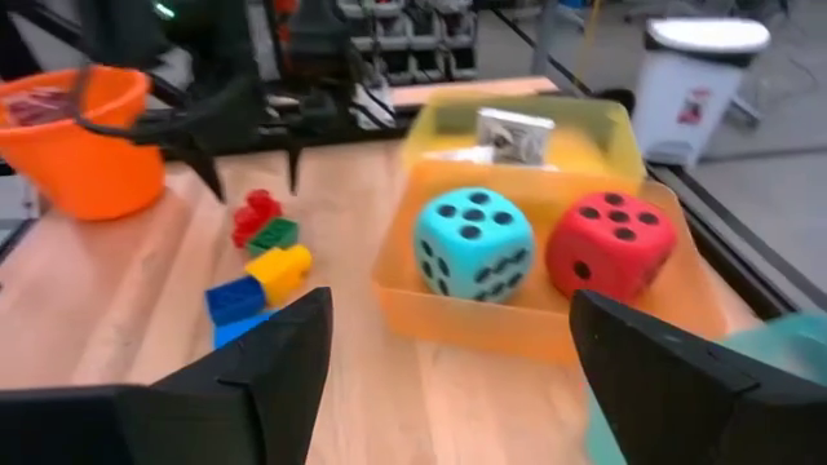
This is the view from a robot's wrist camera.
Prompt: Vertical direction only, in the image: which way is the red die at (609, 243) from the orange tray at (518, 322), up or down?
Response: up

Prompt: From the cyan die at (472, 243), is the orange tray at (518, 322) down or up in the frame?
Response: down

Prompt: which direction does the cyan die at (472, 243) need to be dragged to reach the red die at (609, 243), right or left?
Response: right

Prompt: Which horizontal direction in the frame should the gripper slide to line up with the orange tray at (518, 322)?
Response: right

